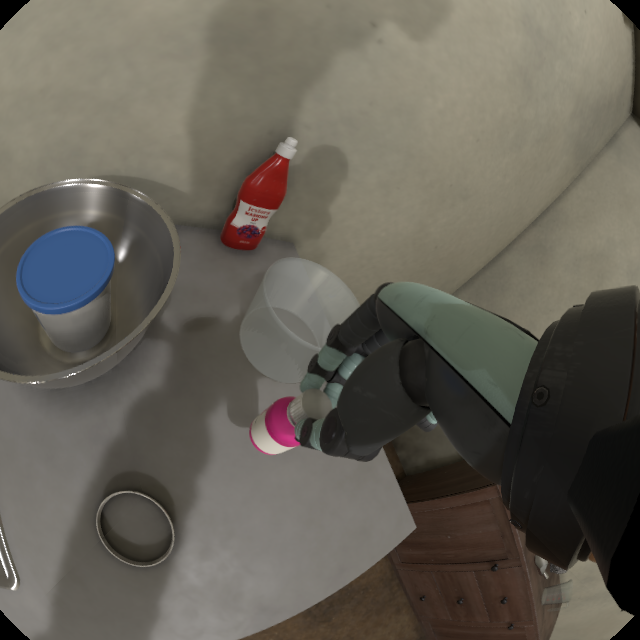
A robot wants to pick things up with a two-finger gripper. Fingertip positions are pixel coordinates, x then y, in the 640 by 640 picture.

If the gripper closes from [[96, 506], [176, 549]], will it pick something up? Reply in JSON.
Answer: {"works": true}

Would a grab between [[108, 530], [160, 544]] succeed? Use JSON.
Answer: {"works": false, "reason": "too_narrow"}

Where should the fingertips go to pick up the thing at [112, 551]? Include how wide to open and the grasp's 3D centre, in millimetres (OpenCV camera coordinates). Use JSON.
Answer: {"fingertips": [[99, 499], [174, 553]], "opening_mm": 90, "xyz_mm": [-179, 202, 148]}

